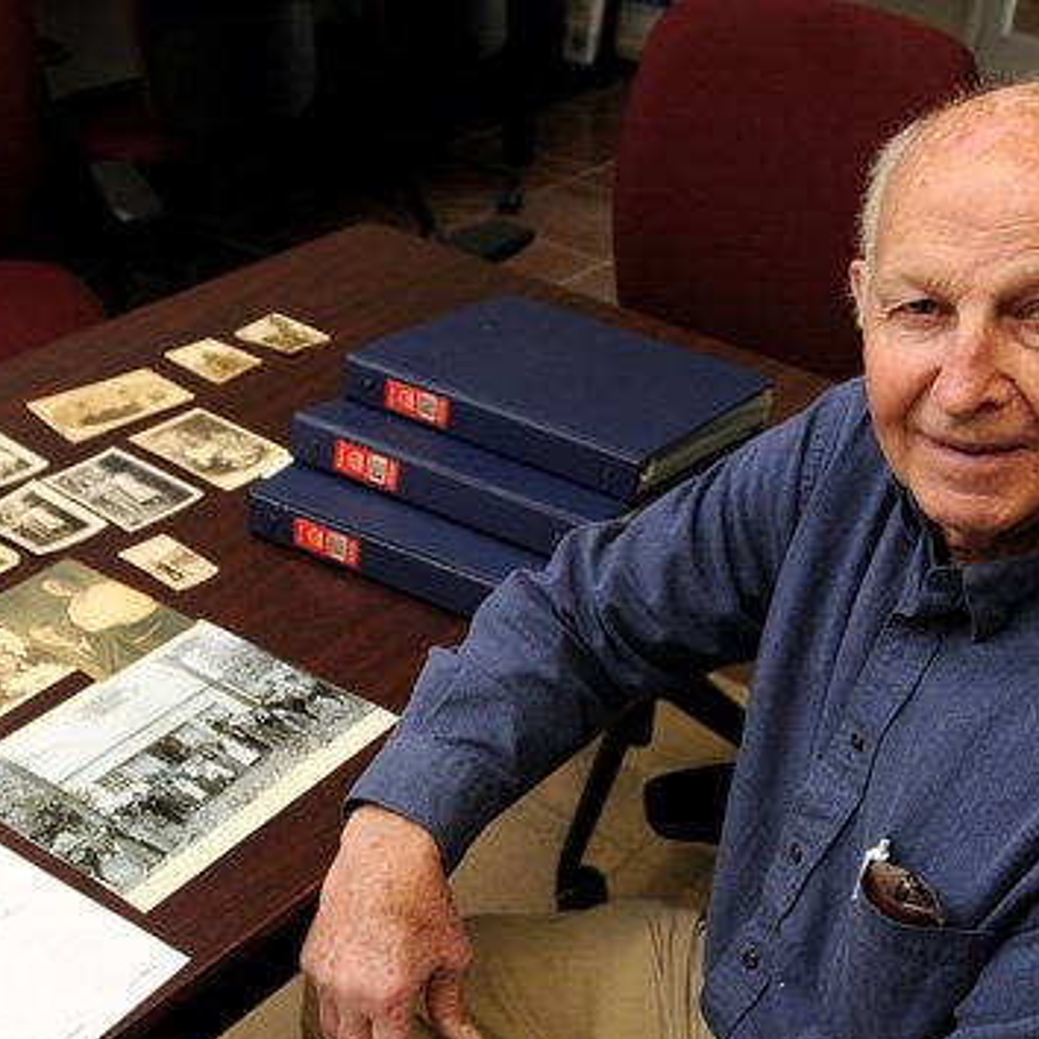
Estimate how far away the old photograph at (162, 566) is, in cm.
141.7
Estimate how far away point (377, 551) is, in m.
1.41
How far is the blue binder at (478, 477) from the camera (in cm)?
142.6
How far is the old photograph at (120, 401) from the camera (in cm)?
164.1
